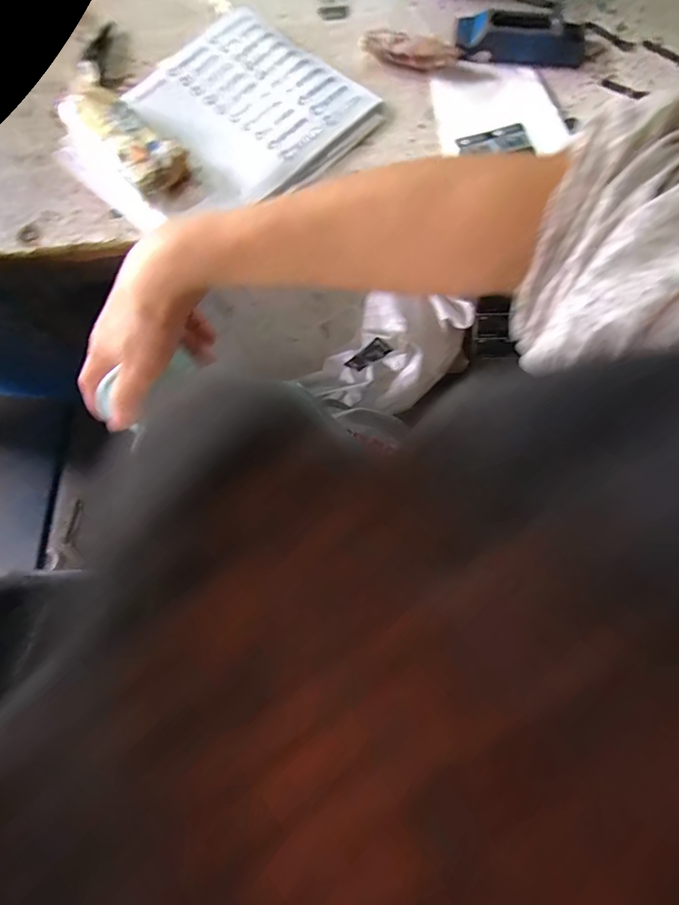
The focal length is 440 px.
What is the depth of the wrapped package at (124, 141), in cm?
41.0
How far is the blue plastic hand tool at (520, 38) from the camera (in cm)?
44.3
